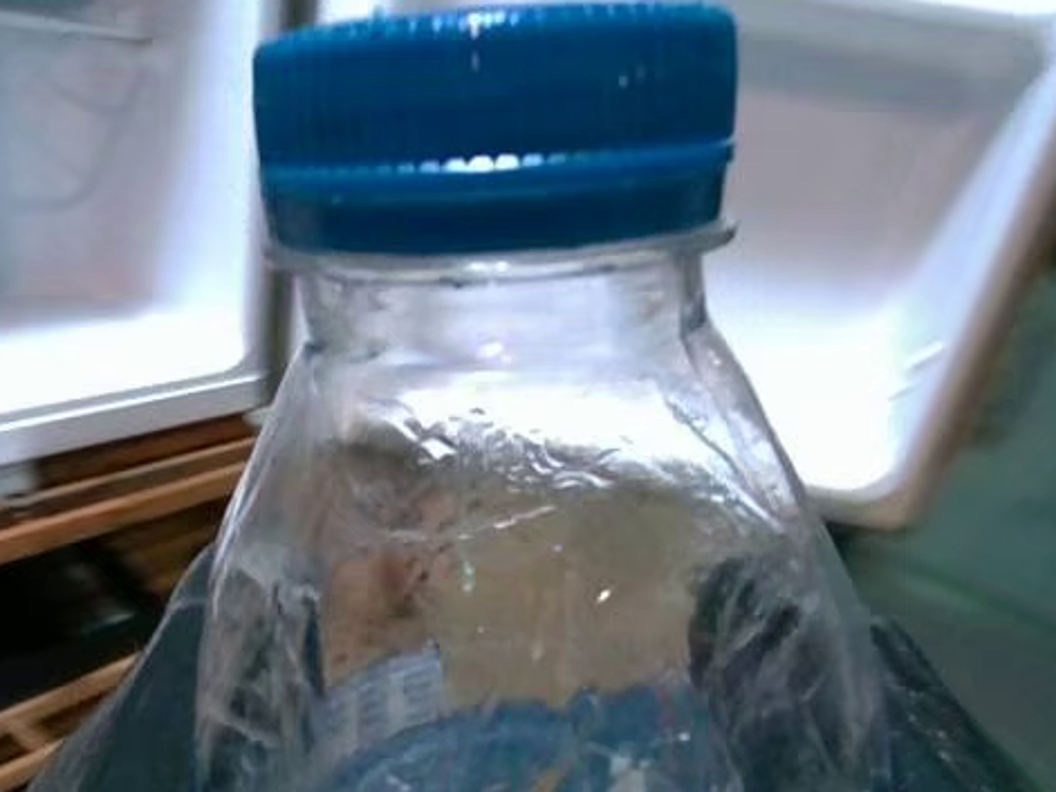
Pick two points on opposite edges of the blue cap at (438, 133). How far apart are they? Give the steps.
Physical size ≈ 3.3 cm
Endpoints: (258, 145), (734, 115)
Apparent size = √((734 - 258)² + (145 - 115)²) = 477 px
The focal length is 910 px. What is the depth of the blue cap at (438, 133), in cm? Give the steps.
Depth = focal length × physical size / apparent size = 910 × 3.3 / 477 = 6.3 cm
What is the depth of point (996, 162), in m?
0.430
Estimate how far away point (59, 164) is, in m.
0.627
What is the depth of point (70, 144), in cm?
62.2
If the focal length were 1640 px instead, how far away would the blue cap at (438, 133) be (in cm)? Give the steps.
Depth = focal length × physical size / apparent size = 1640 × 3.3 / 477 = 11.3 cm
